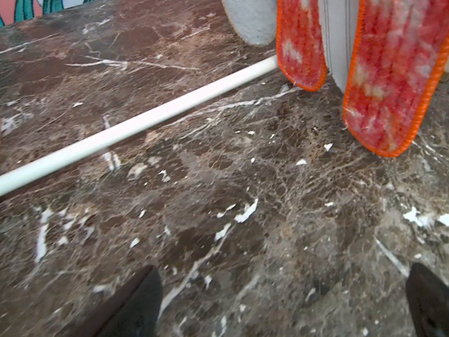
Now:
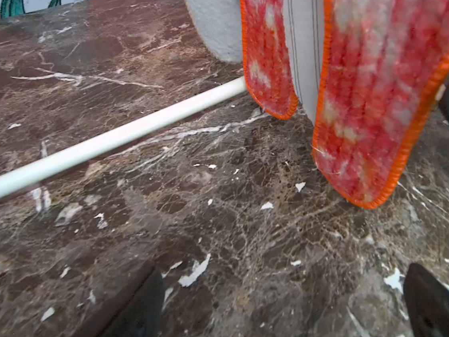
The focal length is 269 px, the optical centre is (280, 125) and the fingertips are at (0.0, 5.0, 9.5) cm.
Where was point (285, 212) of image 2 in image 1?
[317, 167]
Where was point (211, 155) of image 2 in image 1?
[249, 123]
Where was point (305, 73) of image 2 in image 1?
[336, 46]
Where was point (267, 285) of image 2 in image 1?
[307, 220]
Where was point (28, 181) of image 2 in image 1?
[99, 147]
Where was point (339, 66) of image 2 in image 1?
[371, 34]
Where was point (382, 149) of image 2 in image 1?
[406, 101]
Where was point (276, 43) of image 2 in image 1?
[309, 22]
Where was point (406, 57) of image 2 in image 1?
[427, 21]
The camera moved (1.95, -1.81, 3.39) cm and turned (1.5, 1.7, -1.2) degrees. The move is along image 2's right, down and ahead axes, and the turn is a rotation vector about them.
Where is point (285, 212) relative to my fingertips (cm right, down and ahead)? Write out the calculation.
Same point in image 1: (317, 167)
Lens distortion: small
Without the rotation = (317, 167) rotated by (-1.5, -1.7, 1.2) degrees = (308, 175)
Shift in y = 175 - 212 = -37 px
Pixels from centre = 175 - 125 = 50 px
Depth = (focal length * move down - pixels from centre * move ahead) / shift = (269 * (-1.81) - 50 * 3.39) / (-37) = (-486.89 - 169.5) / (-37) = -656.39 / (-37) = 17.7 cm
Right of the camera ≈ 0.3 cm
Down from the camera ≈ 5.4 cm
Offset = (right, down, depth) - fingertips = (0.3, 5.4, 17.7) - (0.0, 5.0, 9.5) = (0.3, 0.4, 8.2) cm
If I closed now, would that point be between the fingertips? no
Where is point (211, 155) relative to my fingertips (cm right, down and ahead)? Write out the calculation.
Same point in image 1: (249, 123)
Lens distortion: small
Without the rotation = (249, 123) rotated by (-1.5, -1.7, 1.2) degrees = (241, 129)
Shift in x = 241 - 211 = 30 px
Pixels from centre = 241 - 280 = -39 px
Depth = (focal length * move right - pixels from centre * move ahead) / shift = (269 * 1.95 - (-39) * 3.39) / 30 = (524.55 - (-132.21)) / 30 = 656.76 / 30 = 21.9 cm
Right of the camera ≈ -5.7 cm
Down from the camera ≈ 2.3 cm
Offset = (right, down, depth) - fingertips = (-5.7, 2.3, 21.9) - (0.0, 5.0, 9.5) = (-5.7, -2.7, 12.4) cm
If I closed now, would that point be between the fingertips? no
